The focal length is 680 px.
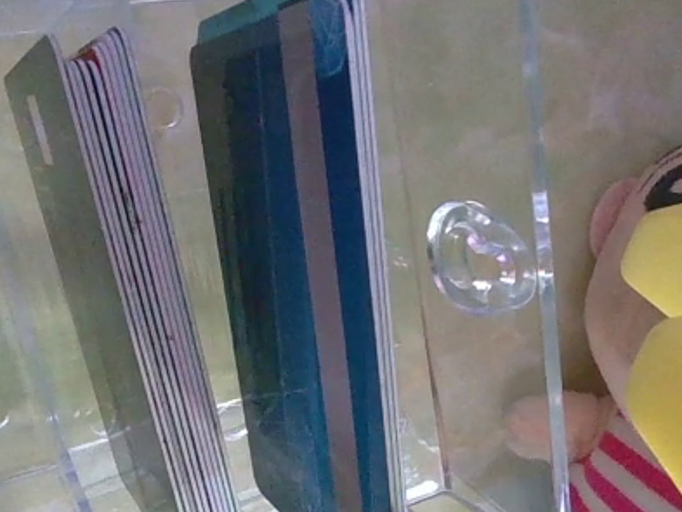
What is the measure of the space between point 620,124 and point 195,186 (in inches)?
5.28

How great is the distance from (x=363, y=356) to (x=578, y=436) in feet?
0.466

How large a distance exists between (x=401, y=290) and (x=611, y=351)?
69mm

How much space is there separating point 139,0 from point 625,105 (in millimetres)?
146

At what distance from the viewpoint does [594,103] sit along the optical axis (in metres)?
0.210

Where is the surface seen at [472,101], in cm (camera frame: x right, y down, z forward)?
(3.8, -4.4, 19.5)

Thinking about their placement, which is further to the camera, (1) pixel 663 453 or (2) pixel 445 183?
(2) pixel 445 183

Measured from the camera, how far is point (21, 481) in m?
0.169

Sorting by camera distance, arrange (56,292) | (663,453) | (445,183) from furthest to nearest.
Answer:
(445,183)
(56,292)
(663,453)

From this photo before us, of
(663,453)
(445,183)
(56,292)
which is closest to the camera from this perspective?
(663,453)

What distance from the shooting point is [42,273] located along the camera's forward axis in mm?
164

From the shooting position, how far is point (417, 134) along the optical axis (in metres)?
0.191

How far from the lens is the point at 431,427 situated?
211 mm

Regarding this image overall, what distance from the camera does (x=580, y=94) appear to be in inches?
8.16

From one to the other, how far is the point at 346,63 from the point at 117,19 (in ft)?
0.302

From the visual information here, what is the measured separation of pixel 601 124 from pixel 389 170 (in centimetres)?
7.4

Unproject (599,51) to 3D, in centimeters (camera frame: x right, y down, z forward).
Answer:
(7.9, -6.3, 20.7)

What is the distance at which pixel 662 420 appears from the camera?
0.285ft

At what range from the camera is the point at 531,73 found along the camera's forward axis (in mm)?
200

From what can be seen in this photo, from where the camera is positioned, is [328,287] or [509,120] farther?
[509,120]

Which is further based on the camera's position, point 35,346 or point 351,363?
point 35,346

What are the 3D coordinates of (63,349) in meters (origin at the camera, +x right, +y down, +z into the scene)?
(-0.067, 0.023, 0.168)

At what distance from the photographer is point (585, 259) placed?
218 mm
